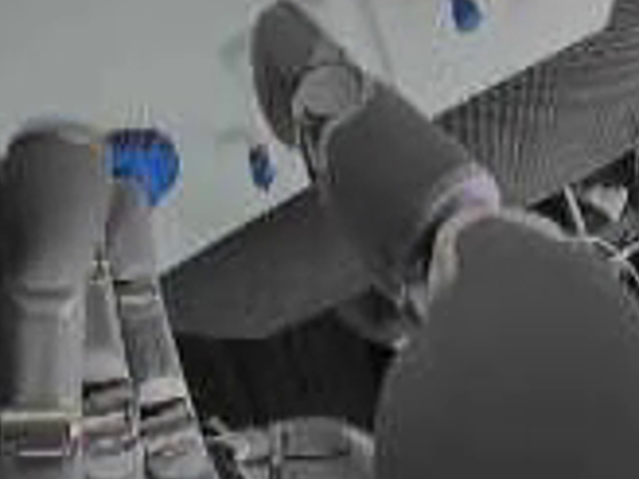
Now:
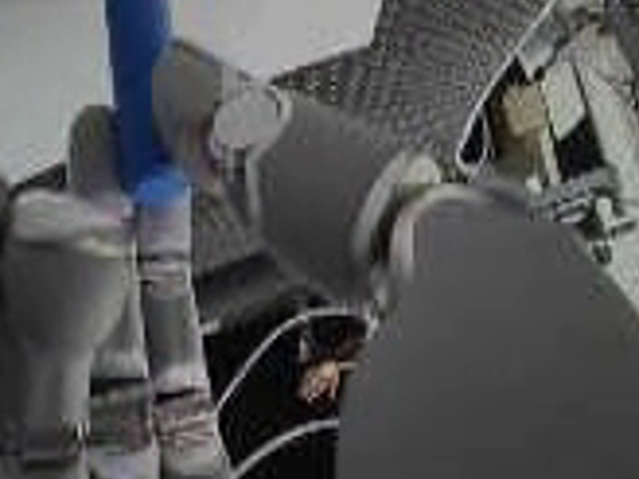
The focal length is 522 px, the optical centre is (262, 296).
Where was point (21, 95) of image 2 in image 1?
[435, 70]
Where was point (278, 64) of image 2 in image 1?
[553, 49]
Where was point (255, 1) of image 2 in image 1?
[553, 11]
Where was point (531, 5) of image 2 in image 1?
out of view
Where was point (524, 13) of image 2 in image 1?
out of view
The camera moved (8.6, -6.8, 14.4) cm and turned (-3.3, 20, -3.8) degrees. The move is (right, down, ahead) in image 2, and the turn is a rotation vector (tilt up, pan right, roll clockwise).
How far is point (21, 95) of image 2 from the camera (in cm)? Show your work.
Same point in image 1: (435, 70)
Lens distortion: too large to triangulate
Depth ≈ 15.9 cm
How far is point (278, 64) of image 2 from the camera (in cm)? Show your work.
Same point in image 1: (553, 49)
Lens distortion: too large to triangulate
Depth ≈ 21.7 cm
